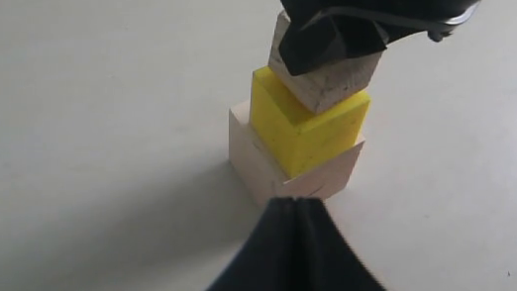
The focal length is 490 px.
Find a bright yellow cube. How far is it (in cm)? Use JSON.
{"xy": [303, 139], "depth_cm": 31.8}
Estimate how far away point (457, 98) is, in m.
0.526
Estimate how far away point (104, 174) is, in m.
0.429
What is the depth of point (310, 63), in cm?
27.1
